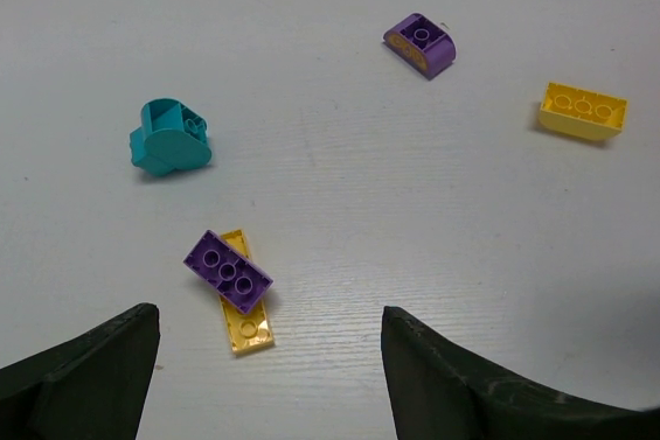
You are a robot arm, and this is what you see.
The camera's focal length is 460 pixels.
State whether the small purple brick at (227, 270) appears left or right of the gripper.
Left
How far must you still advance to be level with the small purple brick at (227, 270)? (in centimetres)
13.1 centimetres
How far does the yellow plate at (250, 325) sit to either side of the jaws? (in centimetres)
2.1 centimetres to the left
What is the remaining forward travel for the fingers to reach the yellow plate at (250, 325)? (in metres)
0.101 metres
